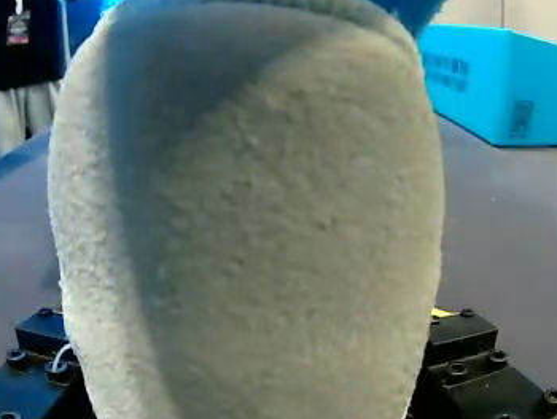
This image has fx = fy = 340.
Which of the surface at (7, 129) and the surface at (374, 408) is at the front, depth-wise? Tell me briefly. The surface at (374, 408) is in front.
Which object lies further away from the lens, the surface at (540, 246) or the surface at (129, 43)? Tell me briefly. The surface at (540, 246), I'd say.
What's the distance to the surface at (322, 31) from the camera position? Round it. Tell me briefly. The camera is 0.04 m from the surface at (322, 31).
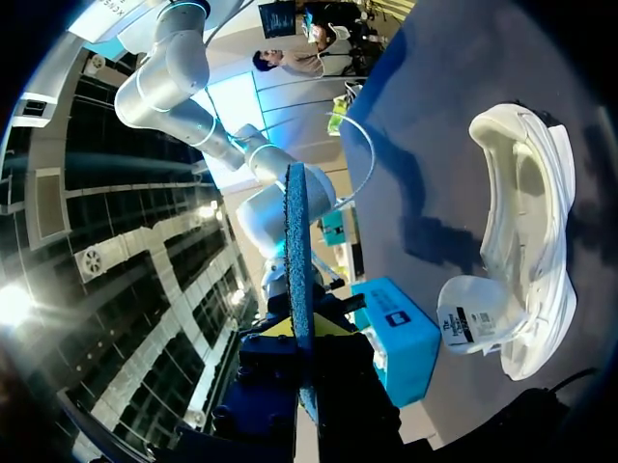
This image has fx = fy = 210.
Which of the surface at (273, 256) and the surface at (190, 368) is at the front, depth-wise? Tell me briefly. The surface at (273, 256) is in front.
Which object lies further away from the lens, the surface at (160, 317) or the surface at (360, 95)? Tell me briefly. The surface at (160, 317), I'd say.
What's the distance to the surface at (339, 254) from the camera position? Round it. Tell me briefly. The camera is 1.99 m from the surface at (339, 254).
